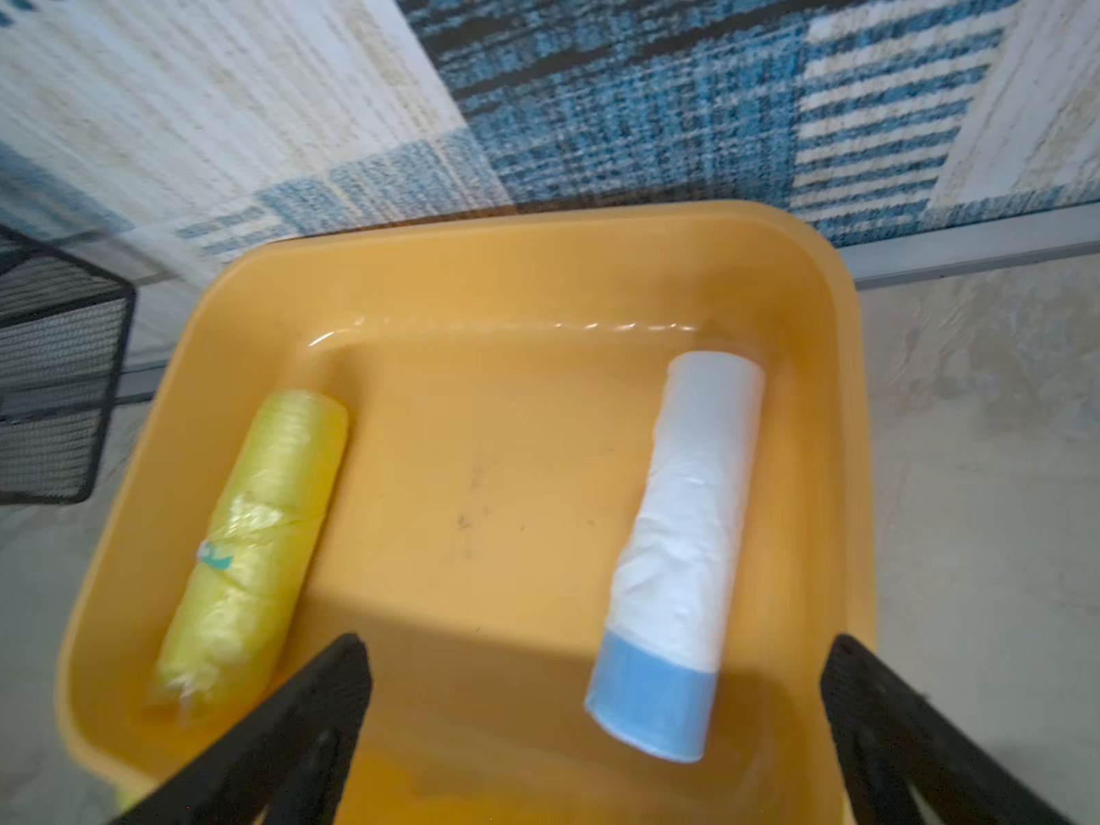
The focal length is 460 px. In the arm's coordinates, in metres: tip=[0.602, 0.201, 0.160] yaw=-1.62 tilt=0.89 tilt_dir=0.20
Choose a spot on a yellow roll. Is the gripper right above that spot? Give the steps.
Yellow roll: at (251, 543)
Spot straight below the gripper: (669, 647)
Gap right in the image ≈ -0.218 m
Gap up in the image ≈ 0.041 m
Image right, in the arm's axes = (cos(yaw), sin(yaw)) = (cos(-1.62), sin(-1.62)) = (-0.049, -0.999)
Image up, in the arm's axes = (-sin(yaw), cos(yaw)) = (0.999, -0.049)
Move = gap right * image right + gap up * image up = -0.218 * (-0.049, -0.999) + 0.041 * (0.999, -0.049) = (0.052, 0.216) m
Target = tip + move = (0.602, 0.201) + (0.052, 0.216) = (0.654, 0.417) m
Distance to move = sqrt(0.052^2 + 0.216^2) = 0.222 m
Lined up (within 0.02 m)? 0.222 >= 0.02, so no
